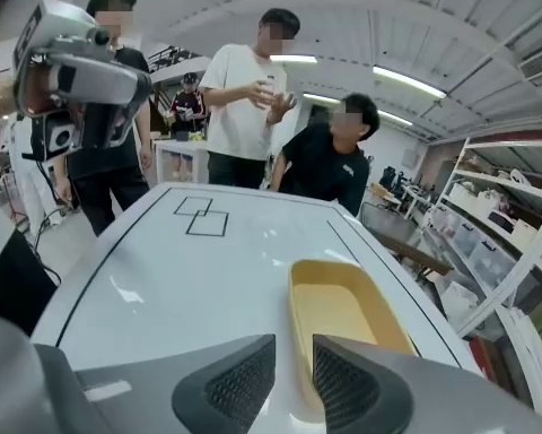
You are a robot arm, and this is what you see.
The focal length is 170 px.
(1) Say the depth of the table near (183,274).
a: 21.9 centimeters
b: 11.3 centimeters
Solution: a
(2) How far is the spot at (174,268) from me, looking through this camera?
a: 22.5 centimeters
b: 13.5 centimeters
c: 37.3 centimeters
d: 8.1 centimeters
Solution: a
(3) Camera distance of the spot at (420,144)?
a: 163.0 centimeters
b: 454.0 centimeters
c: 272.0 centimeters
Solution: b
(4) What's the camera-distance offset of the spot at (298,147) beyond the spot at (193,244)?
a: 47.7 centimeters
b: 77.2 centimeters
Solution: b
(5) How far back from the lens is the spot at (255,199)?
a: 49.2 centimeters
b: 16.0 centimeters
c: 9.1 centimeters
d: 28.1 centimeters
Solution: a
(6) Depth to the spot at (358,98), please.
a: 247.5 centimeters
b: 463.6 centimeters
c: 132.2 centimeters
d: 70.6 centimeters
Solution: d
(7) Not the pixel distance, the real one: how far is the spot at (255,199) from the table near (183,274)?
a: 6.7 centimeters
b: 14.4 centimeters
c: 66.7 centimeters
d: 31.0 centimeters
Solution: d
